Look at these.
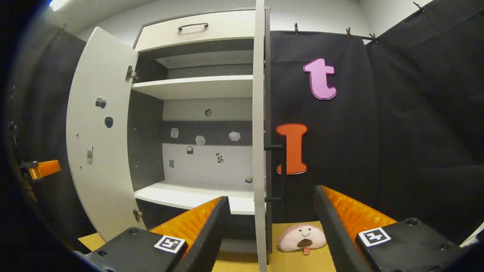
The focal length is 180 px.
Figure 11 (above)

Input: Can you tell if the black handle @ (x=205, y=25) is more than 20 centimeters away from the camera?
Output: yes
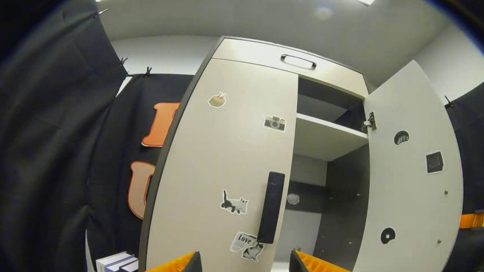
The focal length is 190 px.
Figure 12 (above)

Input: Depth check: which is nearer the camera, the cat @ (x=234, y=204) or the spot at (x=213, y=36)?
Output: the cat @ (x=234, y=204)
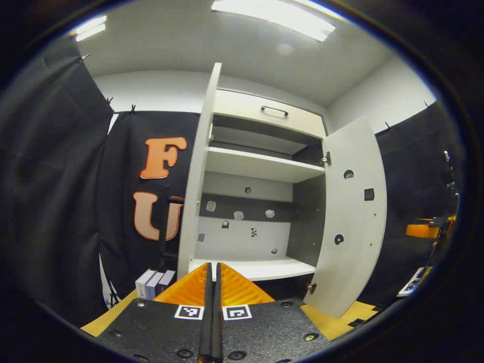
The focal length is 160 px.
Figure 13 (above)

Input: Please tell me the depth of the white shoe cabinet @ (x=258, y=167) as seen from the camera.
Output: 32 centimeters
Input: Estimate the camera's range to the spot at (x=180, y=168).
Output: 43 centimeters
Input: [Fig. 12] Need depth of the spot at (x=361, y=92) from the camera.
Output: 51 centimeters
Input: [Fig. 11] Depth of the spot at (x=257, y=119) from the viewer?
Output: 19 centimeters
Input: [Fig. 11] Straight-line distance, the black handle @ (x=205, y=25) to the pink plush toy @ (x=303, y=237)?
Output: 76 centimeters
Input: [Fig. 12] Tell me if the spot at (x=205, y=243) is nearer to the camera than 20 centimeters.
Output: no
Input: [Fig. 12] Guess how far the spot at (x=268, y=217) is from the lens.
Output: 29 centimeters
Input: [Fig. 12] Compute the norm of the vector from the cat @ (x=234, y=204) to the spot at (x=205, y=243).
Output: 11 centimeters
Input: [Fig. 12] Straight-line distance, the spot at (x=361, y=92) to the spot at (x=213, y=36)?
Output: 201 centimeters
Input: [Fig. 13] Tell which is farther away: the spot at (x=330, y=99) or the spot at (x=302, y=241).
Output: the spot at (x=330, y=99)
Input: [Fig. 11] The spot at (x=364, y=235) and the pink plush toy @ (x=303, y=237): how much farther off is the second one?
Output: 40 centimeters
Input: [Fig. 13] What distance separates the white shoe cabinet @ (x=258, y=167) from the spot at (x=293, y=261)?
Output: 26 centimeters
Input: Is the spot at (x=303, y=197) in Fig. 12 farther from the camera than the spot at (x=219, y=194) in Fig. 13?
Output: yes
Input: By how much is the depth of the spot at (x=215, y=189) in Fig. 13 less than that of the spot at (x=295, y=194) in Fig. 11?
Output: 29 centimeters
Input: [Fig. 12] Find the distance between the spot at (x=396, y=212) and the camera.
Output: 24 centimeters
